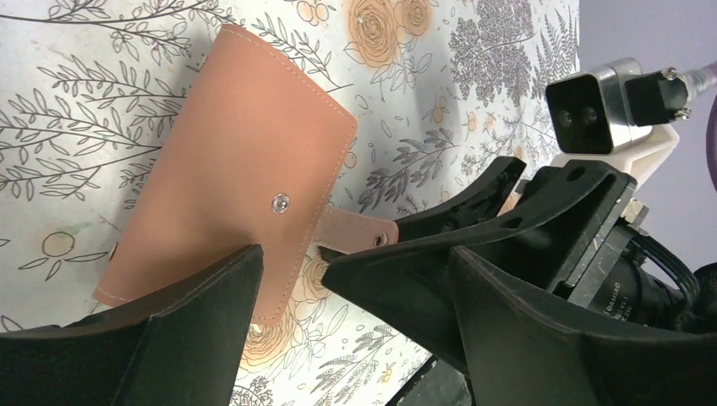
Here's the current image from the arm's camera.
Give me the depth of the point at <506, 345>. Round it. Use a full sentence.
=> The point at <506, 345> sits 9 cm from the camera.
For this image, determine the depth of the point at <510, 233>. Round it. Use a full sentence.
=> From the viewpoint of this photo, the point at <510, 233> is 14 cm away.
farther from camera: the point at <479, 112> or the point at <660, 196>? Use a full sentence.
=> Comparing the point at <660, 196> and the point at <479, 112>, the more distant object is the point at <660, 196>.
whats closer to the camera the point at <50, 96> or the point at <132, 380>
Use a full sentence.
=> Weighing the point at <50, 96> against the point at <132, 380> for camera distance, the nearer is the point at <132, 380>.
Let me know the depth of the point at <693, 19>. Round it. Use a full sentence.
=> The point at <693, 19> sits 40 cm from the camera.
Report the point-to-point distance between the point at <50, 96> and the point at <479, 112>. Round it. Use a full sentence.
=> The direct distance between the point at <50, 96> and the point at <479, 112> works out to 27 cm.
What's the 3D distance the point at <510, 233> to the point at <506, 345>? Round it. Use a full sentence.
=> The distance from the point at <510, 233> to the point at <506, 345> is 6 cm.
